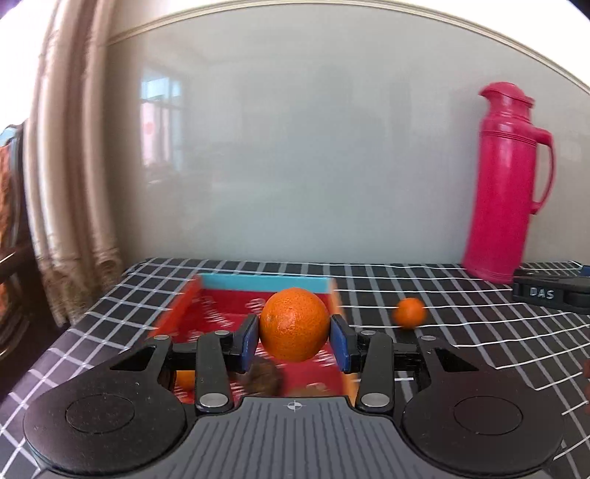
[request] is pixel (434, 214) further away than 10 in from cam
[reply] yes
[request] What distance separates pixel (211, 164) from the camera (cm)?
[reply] 50.7 cm, roughly.
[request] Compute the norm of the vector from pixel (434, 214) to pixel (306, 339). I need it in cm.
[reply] The distance is about 49.5 cm.
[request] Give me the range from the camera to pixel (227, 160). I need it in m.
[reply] It's about 0.503 m away.
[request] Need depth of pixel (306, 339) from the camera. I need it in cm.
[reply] The camera is 11.9 cm from pixel (306, 339).
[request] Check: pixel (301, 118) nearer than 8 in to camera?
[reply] no
